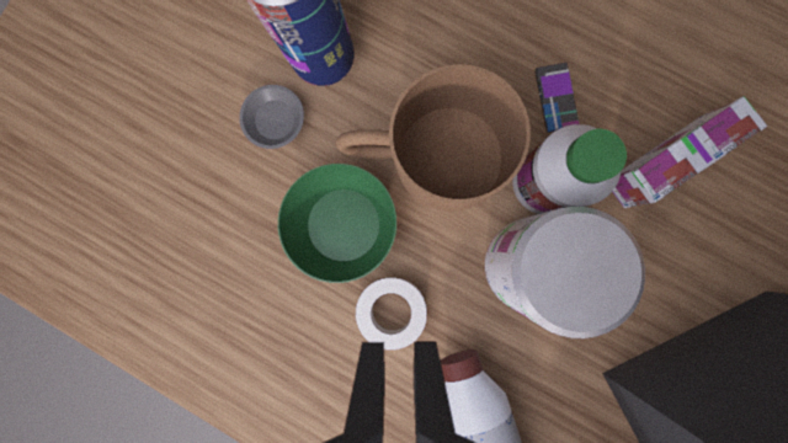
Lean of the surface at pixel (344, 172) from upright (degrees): 22
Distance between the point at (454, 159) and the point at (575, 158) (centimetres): 12.3
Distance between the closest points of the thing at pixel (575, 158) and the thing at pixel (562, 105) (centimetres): 1.3
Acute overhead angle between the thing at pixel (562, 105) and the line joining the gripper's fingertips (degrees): 81
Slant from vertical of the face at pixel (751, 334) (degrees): 0
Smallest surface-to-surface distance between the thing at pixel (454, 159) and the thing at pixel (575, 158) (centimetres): 0.9
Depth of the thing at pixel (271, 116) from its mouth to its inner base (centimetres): 0.9
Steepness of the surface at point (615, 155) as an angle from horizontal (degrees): 0
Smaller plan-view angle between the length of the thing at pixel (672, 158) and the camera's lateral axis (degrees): 34
